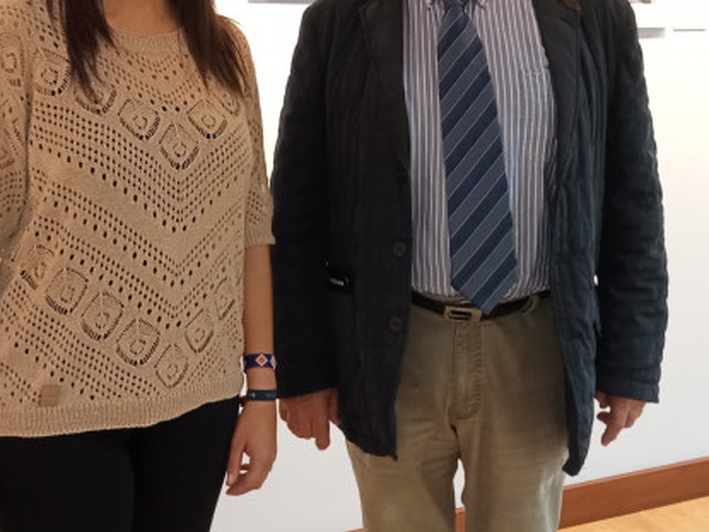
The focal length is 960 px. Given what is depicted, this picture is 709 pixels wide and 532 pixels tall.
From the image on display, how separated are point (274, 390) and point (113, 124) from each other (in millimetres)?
454

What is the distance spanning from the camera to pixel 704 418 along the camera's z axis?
2.96 m

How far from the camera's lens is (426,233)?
143cm

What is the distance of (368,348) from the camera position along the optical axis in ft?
4.76

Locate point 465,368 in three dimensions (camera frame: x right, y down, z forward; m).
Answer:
(0.17, 0.15, 1.46)

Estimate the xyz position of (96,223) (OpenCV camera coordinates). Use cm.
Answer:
(-30, -5, 111)

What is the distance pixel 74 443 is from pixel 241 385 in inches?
10.7

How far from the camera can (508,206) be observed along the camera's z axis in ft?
4.65

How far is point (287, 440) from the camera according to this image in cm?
240

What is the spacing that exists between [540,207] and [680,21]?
56.9 inches

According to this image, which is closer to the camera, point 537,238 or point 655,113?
point 537,238

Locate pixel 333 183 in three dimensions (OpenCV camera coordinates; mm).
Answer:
(-33, -128, 1499)

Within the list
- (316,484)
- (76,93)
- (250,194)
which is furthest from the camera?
(316,484)

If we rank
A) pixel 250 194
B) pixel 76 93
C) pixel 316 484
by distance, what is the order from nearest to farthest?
pixel 76 93 < pixel 250 194 < pixel 316 484

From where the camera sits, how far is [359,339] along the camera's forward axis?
1.47 meters

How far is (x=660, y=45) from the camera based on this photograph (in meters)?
2.61

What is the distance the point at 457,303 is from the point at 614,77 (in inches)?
16.8

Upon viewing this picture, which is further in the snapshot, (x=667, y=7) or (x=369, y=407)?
(x=667, y=7)

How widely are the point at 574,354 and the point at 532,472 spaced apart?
0.21 meters

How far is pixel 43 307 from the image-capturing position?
3.62 feet

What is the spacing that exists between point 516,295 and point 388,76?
0.38 metres

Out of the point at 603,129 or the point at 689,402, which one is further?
the point at 689,402

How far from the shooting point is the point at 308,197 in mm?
1498
